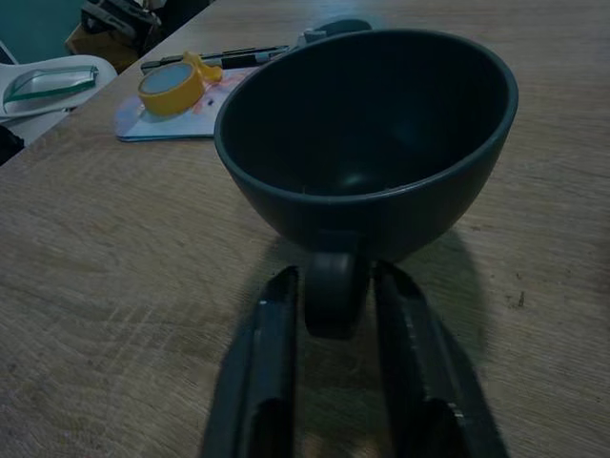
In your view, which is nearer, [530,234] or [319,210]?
[319,210]

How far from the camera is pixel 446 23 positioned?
0.268m

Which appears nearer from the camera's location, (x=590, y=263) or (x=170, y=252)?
(x=590, y=263)

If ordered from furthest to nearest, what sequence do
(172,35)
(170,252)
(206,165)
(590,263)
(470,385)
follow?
(172,35) → (206,165) → (170,252) → (590,263) → (470,385)

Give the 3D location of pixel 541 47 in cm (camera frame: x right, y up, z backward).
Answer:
(13.6, 10.4, -22.2)

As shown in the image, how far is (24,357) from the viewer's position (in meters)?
0.156

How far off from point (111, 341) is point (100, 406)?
1.01 inches

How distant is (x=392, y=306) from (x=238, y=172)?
0.170 feet

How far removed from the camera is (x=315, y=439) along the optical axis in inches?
4.36

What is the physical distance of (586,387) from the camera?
0.107 m

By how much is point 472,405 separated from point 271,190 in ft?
0.207

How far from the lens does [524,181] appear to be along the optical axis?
161mm

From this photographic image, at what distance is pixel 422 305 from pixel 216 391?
0.044 metres

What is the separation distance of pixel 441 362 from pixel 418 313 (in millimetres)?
12

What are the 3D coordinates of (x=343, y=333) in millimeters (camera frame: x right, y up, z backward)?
(9, -25, -91)

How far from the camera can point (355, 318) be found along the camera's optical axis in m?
0.092

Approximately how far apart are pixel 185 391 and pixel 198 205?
0.296 feet

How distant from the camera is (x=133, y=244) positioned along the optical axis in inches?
7.26

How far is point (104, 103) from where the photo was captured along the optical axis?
295 millimetres

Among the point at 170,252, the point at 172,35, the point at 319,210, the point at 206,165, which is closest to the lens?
the point at 319,210

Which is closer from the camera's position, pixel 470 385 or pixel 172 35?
pixel 470 385

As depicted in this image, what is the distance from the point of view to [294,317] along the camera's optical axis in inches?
3.38

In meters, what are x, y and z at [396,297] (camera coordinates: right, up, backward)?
(0.020, -0.015, -0.086)
